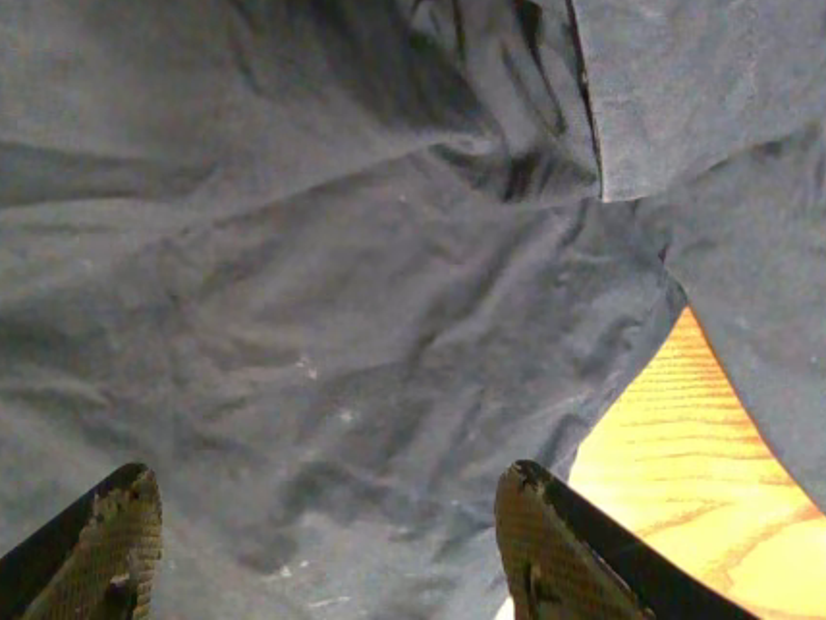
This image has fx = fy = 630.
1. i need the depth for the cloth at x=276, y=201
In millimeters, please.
About 218 millimeters.
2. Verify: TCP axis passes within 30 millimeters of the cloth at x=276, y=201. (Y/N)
Y
